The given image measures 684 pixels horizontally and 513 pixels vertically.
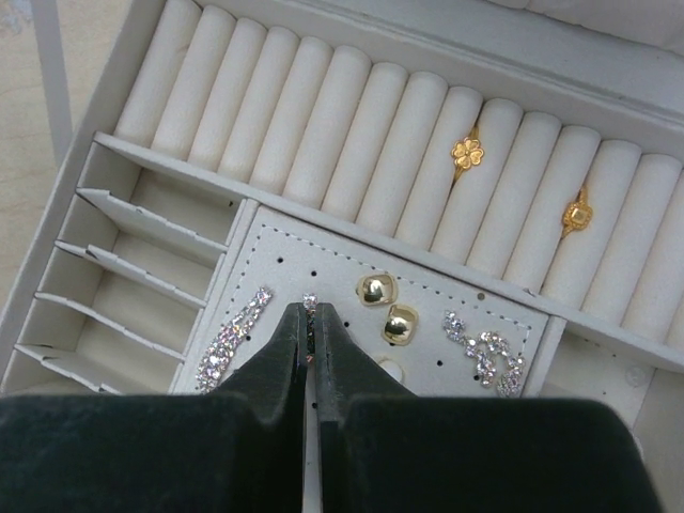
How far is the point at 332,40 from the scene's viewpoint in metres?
0.165

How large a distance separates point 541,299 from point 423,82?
82mm

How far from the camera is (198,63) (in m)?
0.168

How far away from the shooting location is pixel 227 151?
16.7 cm

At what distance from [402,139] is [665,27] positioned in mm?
79

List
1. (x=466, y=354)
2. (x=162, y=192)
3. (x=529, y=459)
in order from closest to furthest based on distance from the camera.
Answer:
1. (x=529, y=459)
2. (x=466, y=354)
3. (x=162, y=192)

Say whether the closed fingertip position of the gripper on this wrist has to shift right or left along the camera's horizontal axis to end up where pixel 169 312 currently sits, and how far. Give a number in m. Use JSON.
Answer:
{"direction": "left", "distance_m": 0.063}

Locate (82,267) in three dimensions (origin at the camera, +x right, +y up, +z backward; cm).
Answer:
(-10.2, -0.4, -17.6)

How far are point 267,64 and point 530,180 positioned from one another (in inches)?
3.97

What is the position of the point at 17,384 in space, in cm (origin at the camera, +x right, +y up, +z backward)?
(-11.8, -4.6, -16.0)

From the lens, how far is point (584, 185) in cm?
15.9

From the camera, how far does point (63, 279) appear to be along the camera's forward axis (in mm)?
168

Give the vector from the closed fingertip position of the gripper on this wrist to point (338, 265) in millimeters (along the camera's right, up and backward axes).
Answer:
(9, 15, -6)

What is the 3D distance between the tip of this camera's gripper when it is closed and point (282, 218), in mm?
33

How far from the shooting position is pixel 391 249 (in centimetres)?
15.3

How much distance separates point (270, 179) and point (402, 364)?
0.078 metres

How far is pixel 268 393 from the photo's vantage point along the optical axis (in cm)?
7.7

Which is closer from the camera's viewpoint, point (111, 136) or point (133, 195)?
point (111, 136)

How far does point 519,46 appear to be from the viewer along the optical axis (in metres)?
0.149

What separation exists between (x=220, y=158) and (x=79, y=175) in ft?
0.164

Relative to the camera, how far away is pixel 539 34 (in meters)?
0.149

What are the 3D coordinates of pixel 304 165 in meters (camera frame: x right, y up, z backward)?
(-0.014, 0.032, -0.164)

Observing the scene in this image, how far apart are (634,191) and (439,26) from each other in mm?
84

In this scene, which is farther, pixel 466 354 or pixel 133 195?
pixel 133 195

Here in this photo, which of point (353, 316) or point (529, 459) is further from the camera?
point (353, 316)

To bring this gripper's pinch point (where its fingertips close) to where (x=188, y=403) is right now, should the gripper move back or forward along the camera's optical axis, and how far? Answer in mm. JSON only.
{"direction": "back", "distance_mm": 116}

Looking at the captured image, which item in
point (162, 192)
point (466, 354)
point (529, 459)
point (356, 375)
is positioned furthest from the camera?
point (162, 192)
